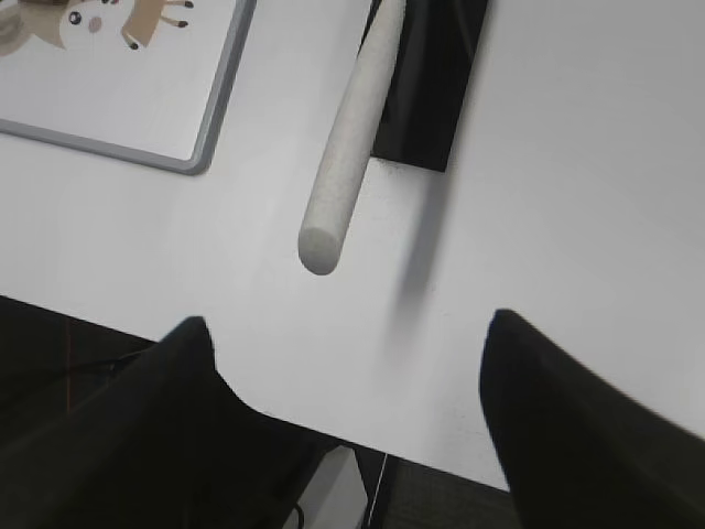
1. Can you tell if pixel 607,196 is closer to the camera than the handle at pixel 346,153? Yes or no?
no
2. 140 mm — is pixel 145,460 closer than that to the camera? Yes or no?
yes
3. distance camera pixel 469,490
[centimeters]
96.4
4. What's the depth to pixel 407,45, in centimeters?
25.7
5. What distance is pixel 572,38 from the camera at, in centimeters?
36.7
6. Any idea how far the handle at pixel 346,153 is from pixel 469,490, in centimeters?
90.6
